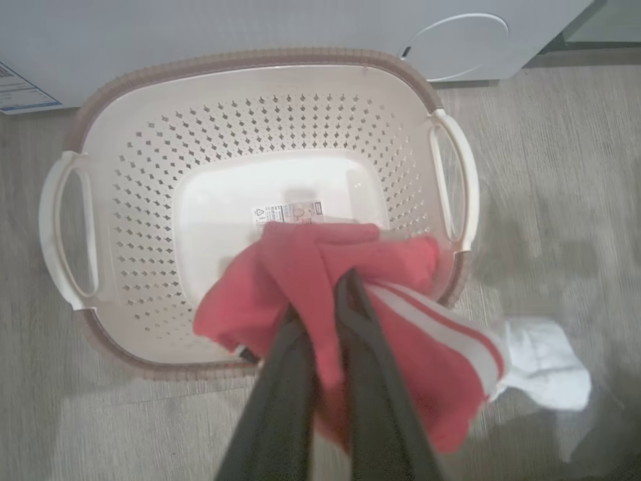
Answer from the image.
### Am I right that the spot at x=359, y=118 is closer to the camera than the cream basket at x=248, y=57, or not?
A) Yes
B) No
B) No

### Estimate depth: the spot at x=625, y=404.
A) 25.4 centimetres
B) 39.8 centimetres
B) 39.8 centimetres

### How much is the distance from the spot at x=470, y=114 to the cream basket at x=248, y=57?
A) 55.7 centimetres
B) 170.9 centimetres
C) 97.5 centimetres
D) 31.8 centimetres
D) 31.8 centimetres

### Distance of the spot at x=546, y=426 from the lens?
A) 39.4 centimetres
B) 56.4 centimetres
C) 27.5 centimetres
A) 39.4 centimetres

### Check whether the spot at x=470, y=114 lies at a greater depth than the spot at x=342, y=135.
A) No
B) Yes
B) Yes

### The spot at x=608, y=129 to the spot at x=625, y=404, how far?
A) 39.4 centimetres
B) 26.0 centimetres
A) 39.4 centimetres

